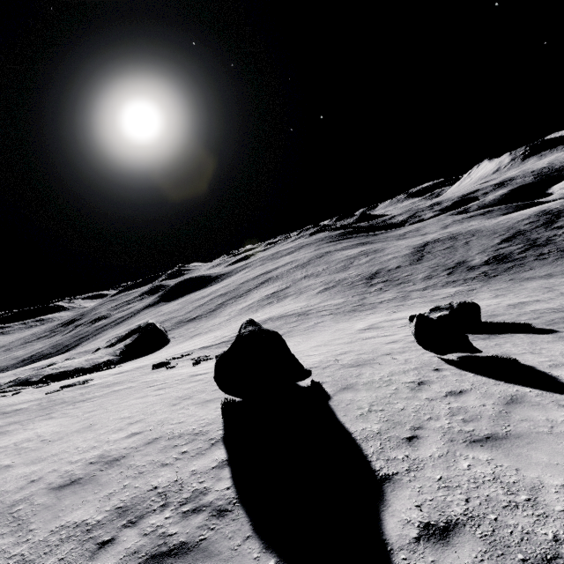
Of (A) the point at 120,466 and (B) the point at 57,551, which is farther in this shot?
(A) the point at 120,466

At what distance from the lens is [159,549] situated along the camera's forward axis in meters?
4.45

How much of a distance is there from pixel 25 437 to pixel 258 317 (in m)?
29.5

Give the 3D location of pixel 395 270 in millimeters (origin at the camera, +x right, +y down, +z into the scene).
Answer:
(17506, -1703, 43594)

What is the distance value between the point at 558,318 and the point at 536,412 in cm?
1182

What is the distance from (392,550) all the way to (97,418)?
11.3m

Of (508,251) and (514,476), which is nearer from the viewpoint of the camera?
(514,476)

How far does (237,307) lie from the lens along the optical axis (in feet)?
208

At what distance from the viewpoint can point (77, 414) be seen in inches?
474

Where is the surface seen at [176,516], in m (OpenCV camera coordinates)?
(-1.88, 4.19, 5.03)

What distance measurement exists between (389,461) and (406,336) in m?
11.3

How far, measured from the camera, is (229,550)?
4.21 meters

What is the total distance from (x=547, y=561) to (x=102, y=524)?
6793 mm

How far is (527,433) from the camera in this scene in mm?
5340

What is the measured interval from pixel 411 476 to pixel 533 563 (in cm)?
172

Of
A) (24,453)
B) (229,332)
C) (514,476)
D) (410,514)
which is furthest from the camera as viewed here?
(229,332)

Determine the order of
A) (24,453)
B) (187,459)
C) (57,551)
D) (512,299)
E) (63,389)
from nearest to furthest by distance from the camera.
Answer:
1. (57,551)
2. (187,459)
3. (24,453)
4. (63,389)
5. (512,299)

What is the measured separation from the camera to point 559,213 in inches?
1743

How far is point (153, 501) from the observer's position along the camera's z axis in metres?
5.52

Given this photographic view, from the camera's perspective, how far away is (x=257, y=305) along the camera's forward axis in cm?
5544

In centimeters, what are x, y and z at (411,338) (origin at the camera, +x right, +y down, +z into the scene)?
(671, 295, 1465)

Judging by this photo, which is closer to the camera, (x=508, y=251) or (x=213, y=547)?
(x=213, y=547)

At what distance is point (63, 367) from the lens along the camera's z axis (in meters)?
38.5
